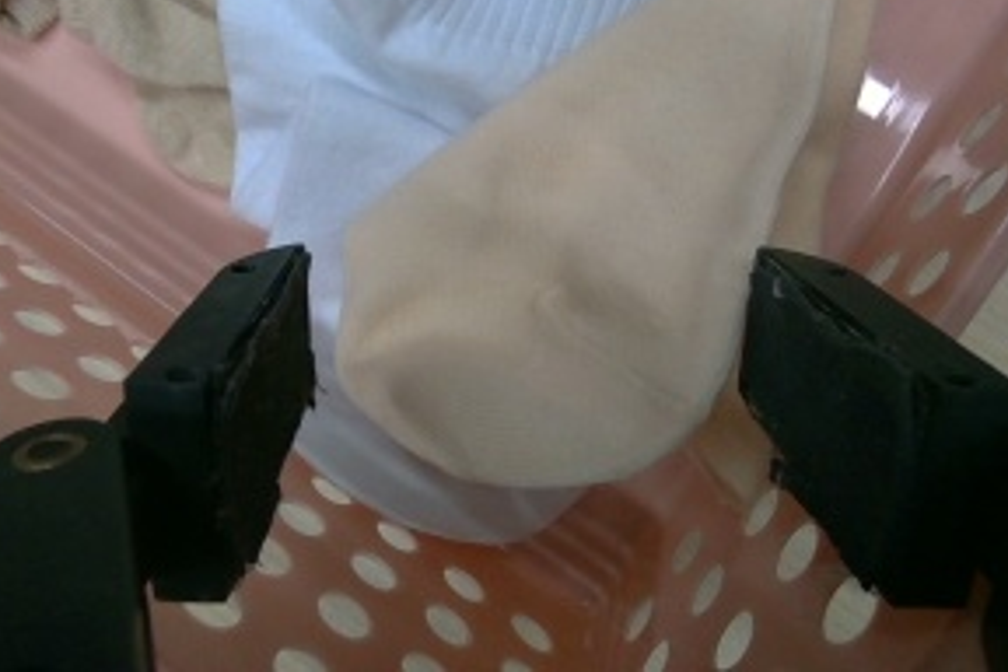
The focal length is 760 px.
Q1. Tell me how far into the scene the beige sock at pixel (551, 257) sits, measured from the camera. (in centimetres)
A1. 12.3 cm

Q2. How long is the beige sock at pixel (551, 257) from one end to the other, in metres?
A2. 0.097 m

